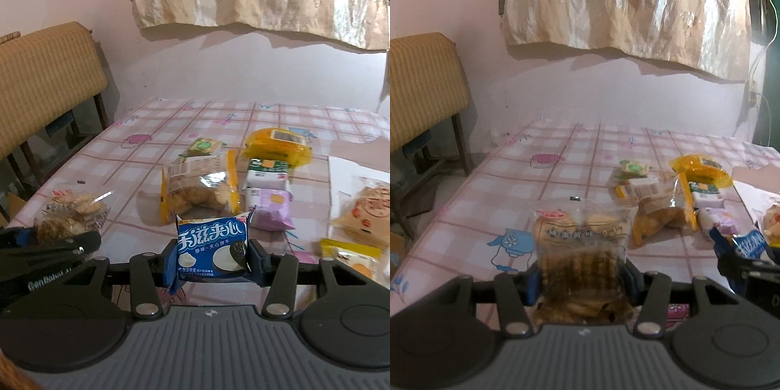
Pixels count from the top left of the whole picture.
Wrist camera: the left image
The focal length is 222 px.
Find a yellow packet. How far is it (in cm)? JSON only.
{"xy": [277, 147], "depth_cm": 29.3}
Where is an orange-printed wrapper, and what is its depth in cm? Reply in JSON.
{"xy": [373, 216], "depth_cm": 17.6}
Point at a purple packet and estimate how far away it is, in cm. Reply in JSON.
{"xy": [270, 207], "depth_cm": 22.8}
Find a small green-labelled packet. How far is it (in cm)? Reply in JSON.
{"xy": [204, 147], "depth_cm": 34.7}
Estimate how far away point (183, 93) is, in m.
1.047
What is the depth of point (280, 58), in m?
0.853
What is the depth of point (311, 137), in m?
0.391
